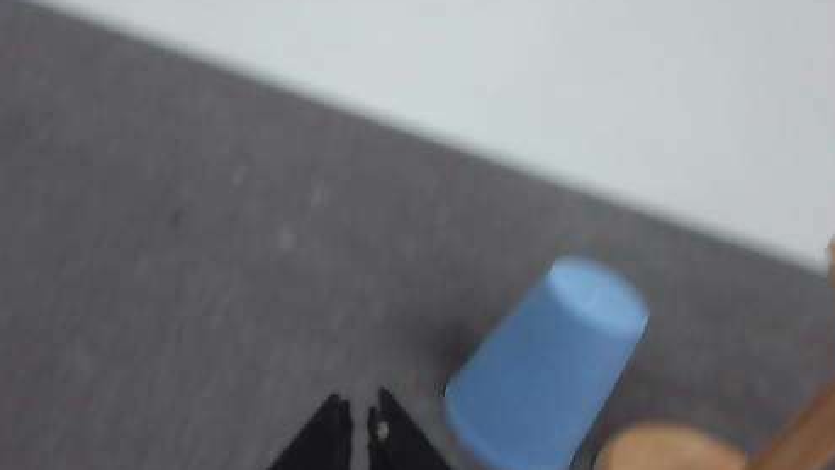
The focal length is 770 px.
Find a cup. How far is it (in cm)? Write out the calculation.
Pixel: (525, 402)
Opposite edges: (487, 464), (598, 264)
Size in the image = sqrt((598 - 487)**2 + (464 - 264)**2) = 229 px
True size ~ 13.1 cm
Distance = focal length * true size / size in the image = 770 * 13.1 / 229 = 44.0 cm
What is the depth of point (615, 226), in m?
0.766
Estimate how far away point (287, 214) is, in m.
0.578
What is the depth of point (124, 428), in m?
0.376
